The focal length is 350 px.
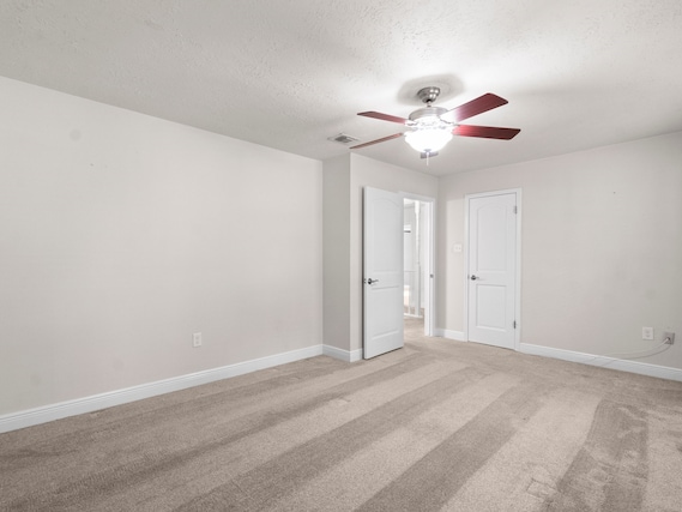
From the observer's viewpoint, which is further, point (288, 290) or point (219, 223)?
point (288, 290)

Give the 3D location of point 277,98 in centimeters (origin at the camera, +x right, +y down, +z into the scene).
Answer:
(-50, -122, 272)

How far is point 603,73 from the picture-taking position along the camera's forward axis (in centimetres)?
240

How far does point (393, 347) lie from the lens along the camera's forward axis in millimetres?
4699

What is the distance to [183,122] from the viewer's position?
3.22 metres

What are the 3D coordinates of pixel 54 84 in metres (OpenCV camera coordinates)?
(-2.07, -1.24, 2.46)

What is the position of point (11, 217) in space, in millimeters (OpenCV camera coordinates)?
(-2330, -271, 2394)

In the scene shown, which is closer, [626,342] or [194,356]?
[194,356]

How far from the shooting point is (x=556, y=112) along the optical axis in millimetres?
3050

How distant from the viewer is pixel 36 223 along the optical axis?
2.49 metres

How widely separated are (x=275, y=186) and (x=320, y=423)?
8.35 ft

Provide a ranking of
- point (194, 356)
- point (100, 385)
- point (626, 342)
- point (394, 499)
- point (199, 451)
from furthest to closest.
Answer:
point (626, 342) → point (194, 356) → point (100, 385) → point (199, 451) → point (394, 499)

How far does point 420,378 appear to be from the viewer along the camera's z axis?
3.65 metres

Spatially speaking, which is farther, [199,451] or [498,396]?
[498,396]

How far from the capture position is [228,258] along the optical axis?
3.61 metres

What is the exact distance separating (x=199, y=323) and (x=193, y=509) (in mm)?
1906

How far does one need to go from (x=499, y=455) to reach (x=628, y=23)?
2514mm

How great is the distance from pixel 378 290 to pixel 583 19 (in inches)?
126

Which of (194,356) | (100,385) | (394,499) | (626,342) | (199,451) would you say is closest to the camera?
(394,499)

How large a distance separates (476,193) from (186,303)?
4.09 m

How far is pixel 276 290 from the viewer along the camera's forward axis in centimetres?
404

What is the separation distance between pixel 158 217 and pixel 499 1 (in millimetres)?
2902

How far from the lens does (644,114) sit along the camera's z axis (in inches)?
124
